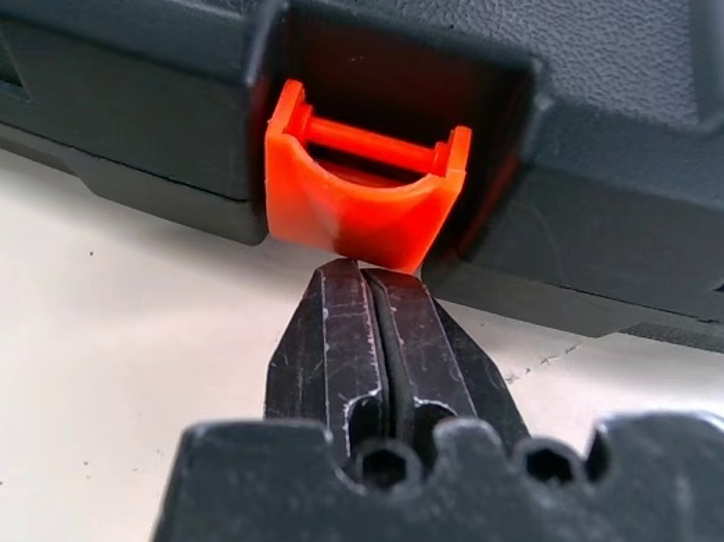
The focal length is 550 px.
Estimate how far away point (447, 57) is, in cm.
6.2
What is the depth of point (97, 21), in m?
0.062
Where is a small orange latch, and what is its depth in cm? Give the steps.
Pixel: (344, 208)
Opposite edges: (266, 153), (452, 204)
Apparent span = √((452 − 266)² + (204 − 153)²) = 193 px
Actual span ≈ 2.4 cm
Distance from the camera = focal length × actual span ÷ apparent span = 550 × 2.4 ÷ 193 = 6.8 cm
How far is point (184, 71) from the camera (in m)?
0.063
